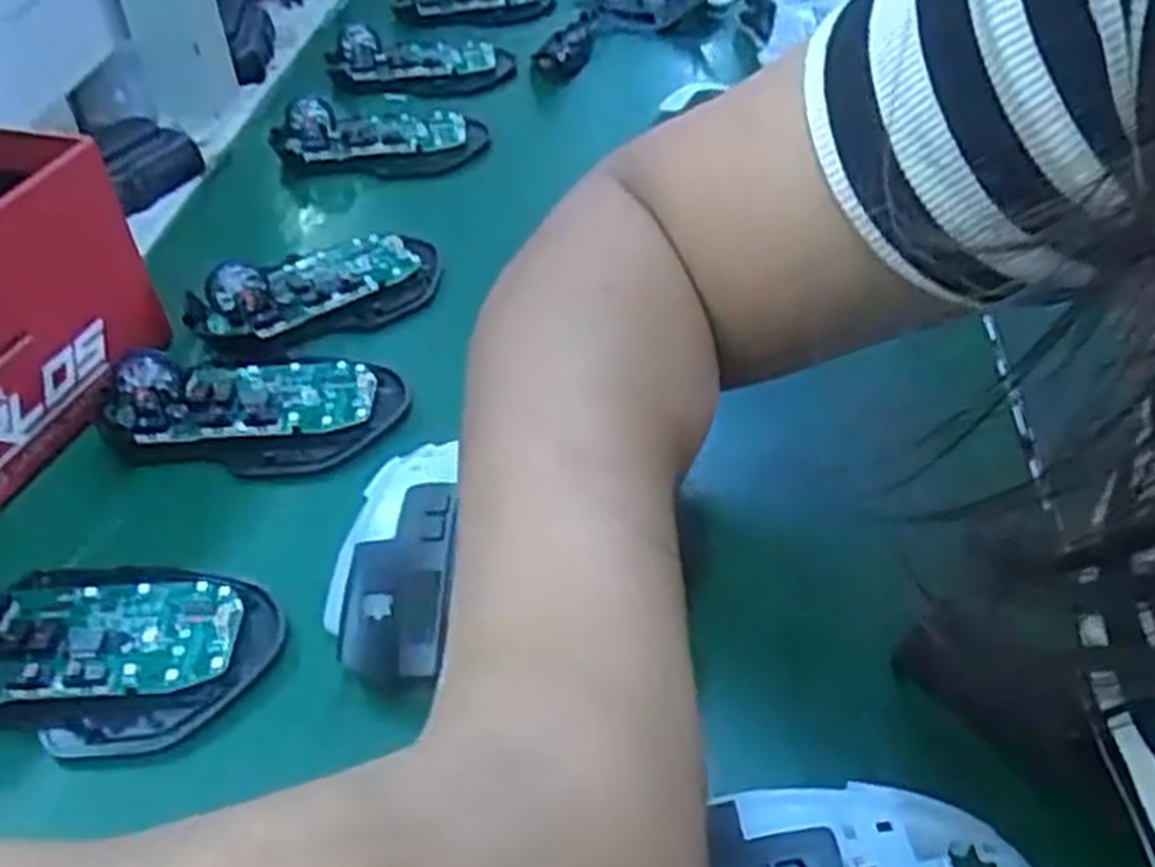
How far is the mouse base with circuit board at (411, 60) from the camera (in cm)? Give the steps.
Opposite edges: (327, 54), (512, 78)
Physical size ≈ 11.9 cm
Size in the image = √((512 − 327)² + (78 − 54)²) = 187 px
Focal length ≈ 1040 px
Distance = focal length × physical size ÷ size in the image = 1040 × 11.9 ÷ 187 = 66.2 cm
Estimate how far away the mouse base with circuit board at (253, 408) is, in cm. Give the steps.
Opposite edges: (101, 408), (404, 421)
Physical size ≈ 11.8 cm
Size in the image = √((404 − 101)² + (421 − 408)²) = 303 px
Distance = focal length × physical size ÷ size in the image = 1040 × 11.8 ÷ 303 = 40.5 cm
